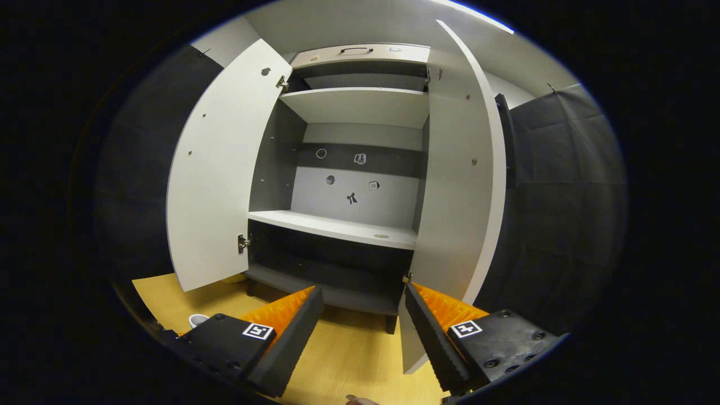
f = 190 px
How far does the grey cabinet @ 360,107 lie from the point of view of this shot in metres? -> roughly 0.517m
Depth check: is the surface at 396,208 in front of the surface at 432,238 from the camera's point of view? -> no
Would you say the surface at 489,291 or the surface at 396,85 is farther from the camera? -> the surface at 489,291
What's the distance from my viewpoint to the surface at 383,290 in metres? -> roughly 0.547m
Between the surface at 313,215 and the grey cabinet @ 360,107, how far is it in metres? -> roughly 0.474m
For the surface at 381,241 and the surface at 313,215, which is farther from the camera? -> the surface at 313,215
